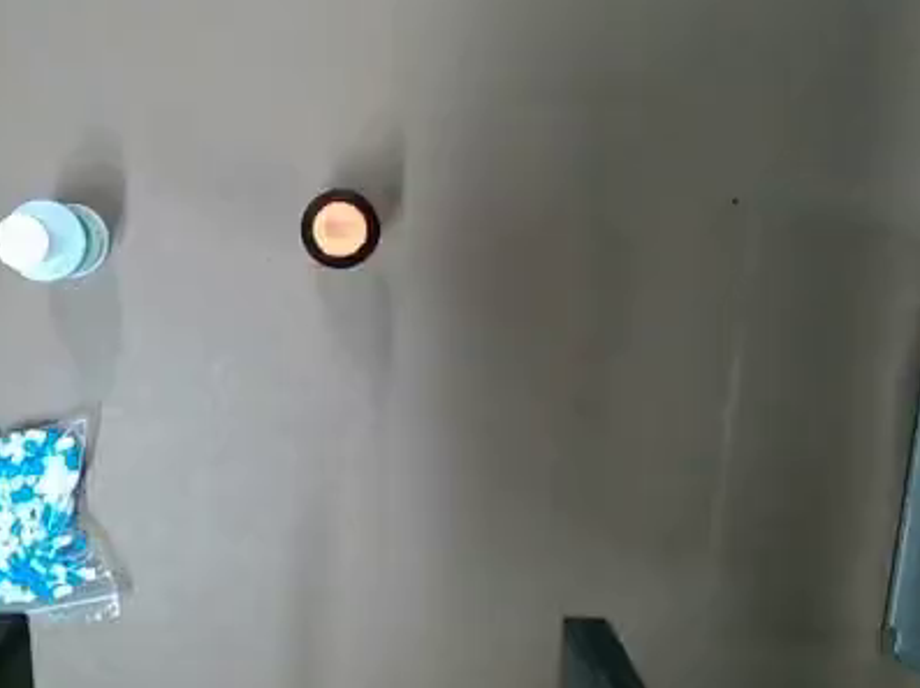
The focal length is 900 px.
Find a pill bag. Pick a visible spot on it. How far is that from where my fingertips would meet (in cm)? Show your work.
Where the fingertips would meet: pixel (301, 631), depth ≈ 15.6 cm
Pill bag: pixel (45, 564), depth ≈ 58.3 cm
Ahead = object depth − fingertip depth = 58.3 − 15.6 = 42.7 cm
Right of the fingertips ≈ -19.0 cm
Down from the fingertips ≈ 9.6 cm
Distance = √(ahead² + right² + down²) = √(42.7² + (-19.0)² + 9.6²) = 47.7 cm
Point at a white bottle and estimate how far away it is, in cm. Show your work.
Position in the image: (49, 239)
Edges: (52, 202), (52, 281)
Apparent size = 281 − 202 = 79 px
True size ≈ 4.4 cm
Depth = focal length × true size / apparent size = 900 × 4.4 / 79 = 50.1 cm
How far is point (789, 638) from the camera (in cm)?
60.2
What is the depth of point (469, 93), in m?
0.56
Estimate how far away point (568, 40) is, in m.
0.56
